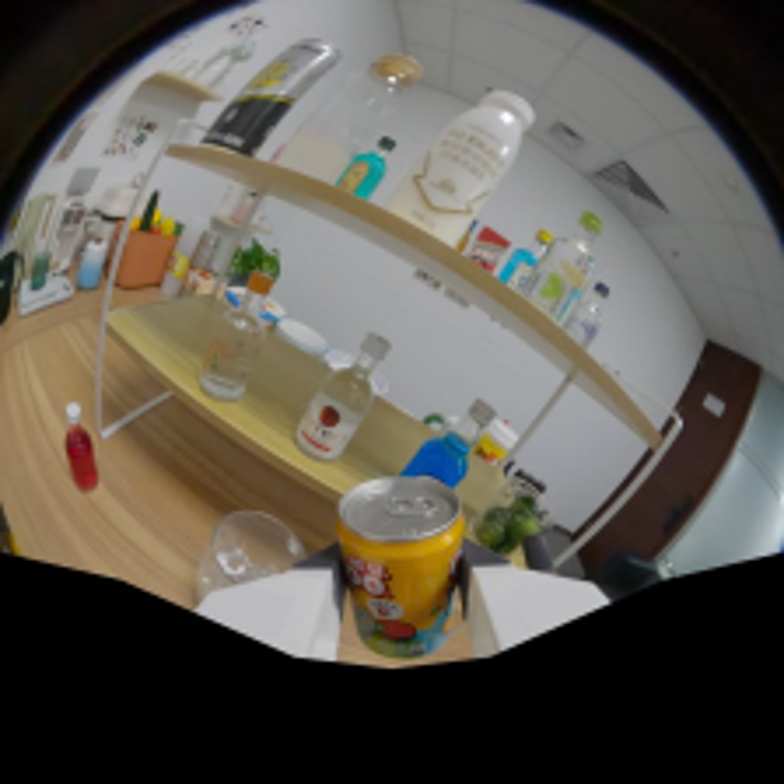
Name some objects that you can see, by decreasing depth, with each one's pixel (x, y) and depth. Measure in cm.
clear glass bottle: [586, 320]; 25.9 cm
small teal bottle: [365, 173]; 24.0 cm
green fruit: [523, 505]; 23.0 cm
green fruit: [498, 516]; 22.6 cm
green fruit: [491, 533]; 22.5 cm
green fruit: [519, 526]; 21.3 cm
blue bottle: [446, 460]; 21.0 cm
clear glass bottle: [344, 400]; 19.9 cm
clear glass bottle: [236, 337]; 18.7 cm
clear glass bottle: [568, 264]; 15.8 cm
white plastic bottle: [442, 194]; 14.6 cm

